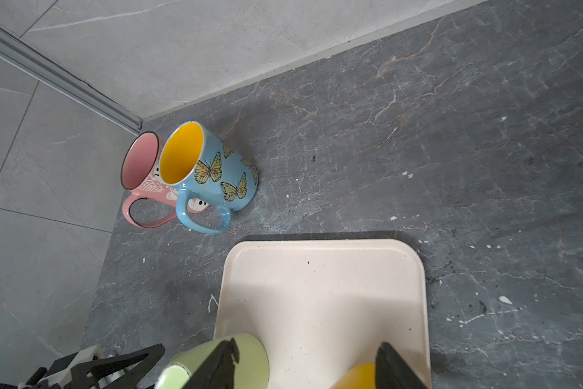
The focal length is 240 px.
1. Suppose someone pokes the blue handle so it slides left in the picture; does it go away from the centre or toward the centre of the frame?
away from the centre
2. I want a half-size crop that excludes the blue butterfly mug. Which half do I discard, right or left?
left
3. If I poke the blue butterfly mug on its left side, will it slide toward the centre of the photo?
yes
4. To protect a centred gripper from the blue handle, on which side should a bumper pad go, right or left?
left
